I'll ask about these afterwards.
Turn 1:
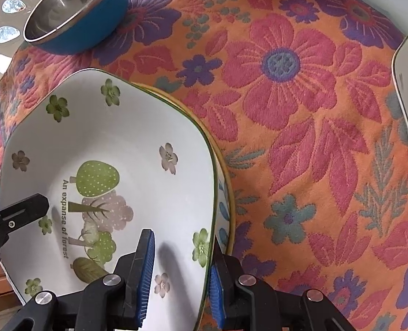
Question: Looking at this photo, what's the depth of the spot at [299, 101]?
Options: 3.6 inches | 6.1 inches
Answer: 6.1 inches

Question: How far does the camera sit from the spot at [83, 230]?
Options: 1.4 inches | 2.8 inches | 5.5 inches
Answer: 5.5 inches

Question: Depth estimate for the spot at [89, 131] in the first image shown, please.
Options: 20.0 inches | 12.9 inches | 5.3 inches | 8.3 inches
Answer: 5.3 inches

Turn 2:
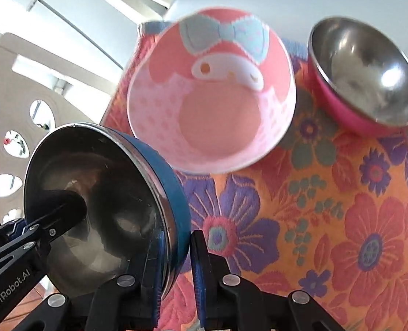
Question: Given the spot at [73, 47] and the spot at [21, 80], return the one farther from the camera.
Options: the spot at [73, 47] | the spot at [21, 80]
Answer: the spot at [73, 47]

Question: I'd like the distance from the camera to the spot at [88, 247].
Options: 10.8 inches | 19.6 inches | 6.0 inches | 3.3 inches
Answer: 6.0 inches

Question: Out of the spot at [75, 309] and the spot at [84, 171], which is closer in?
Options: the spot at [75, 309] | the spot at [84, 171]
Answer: the spot at [75, 309]

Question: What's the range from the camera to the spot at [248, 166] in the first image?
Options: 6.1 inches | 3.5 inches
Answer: 6.1 inches

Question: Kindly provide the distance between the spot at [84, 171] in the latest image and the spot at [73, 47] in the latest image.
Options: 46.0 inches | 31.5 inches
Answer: 31.5 inches

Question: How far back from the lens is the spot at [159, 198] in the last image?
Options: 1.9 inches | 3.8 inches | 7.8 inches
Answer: 3.8 inches

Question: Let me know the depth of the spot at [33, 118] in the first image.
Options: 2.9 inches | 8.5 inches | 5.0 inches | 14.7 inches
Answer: 5.0 inches

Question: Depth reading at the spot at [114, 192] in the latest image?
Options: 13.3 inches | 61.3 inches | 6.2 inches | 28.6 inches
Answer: 6.2 inches

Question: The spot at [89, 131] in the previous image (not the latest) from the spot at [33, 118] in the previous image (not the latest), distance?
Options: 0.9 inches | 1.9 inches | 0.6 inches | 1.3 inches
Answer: 1.9 inches

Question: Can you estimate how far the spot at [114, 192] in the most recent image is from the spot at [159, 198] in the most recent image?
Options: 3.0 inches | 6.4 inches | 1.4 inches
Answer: 3.0 inches

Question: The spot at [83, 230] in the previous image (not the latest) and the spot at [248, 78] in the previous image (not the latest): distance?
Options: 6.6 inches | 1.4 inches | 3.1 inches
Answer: 6.6 inches

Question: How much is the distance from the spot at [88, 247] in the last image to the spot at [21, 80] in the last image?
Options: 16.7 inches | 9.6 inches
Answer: 9.6 inches

